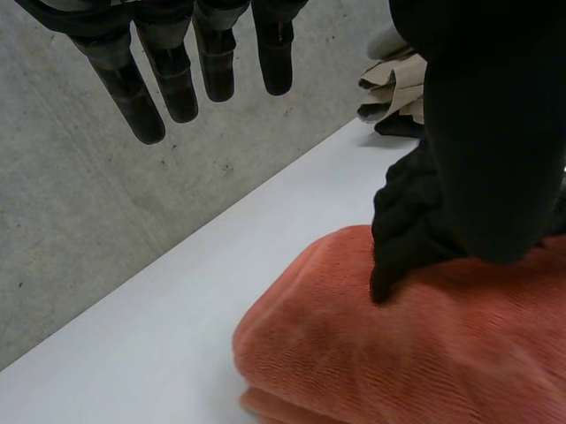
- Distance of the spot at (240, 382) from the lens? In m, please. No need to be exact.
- 0.29 metres
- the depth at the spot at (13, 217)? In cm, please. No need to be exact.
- 55 centimetres
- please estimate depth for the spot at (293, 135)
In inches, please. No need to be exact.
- 33 inches
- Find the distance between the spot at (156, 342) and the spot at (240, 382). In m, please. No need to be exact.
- 0.16 metres
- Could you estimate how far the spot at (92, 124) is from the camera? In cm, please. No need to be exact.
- 60 centimetres
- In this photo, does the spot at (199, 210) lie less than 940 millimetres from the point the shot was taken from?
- Yes
